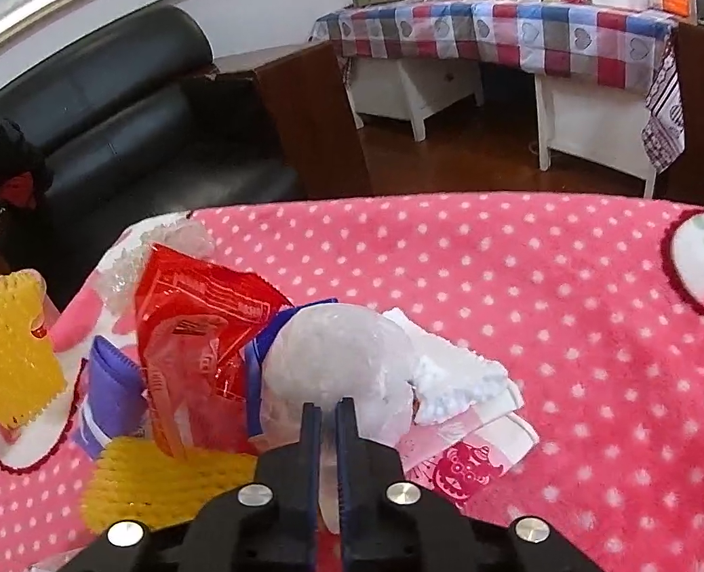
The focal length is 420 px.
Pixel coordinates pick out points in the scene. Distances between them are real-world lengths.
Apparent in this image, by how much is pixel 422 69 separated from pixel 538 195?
1370mm

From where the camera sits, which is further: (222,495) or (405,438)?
(405,438)

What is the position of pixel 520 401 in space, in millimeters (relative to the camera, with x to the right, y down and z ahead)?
(62, 41, 140)

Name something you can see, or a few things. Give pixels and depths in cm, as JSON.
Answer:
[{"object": "red wrapper", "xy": [194, 332], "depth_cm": 16.0}, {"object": "printed tissue packet", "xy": [465, 454], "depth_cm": 15.2}, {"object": "crumpled white plastic wad", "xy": [337, 360], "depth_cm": 13.0}, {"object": "purple packet", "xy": [112, 394], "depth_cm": 15.7}]

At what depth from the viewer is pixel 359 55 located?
140.6 cm

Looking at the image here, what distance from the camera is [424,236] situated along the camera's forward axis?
266 mm

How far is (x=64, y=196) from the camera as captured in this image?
34.93 inches

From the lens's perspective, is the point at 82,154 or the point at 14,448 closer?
the point at 14,448

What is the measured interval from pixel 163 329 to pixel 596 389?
191mm

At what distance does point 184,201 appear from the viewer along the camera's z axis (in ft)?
2.60

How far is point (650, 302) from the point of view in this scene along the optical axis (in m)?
0.18

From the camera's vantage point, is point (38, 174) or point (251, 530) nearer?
point (251, 530)

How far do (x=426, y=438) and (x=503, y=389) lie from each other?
33mm

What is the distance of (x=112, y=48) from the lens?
2.994ft

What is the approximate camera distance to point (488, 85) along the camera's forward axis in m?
1.62

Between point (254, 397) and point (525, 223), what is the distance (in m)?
0.19

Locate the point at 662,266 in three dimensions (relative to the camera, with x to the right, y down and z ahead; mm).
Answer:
(182, -14, 195)

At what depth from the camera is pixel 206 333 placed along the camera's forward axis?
167mm
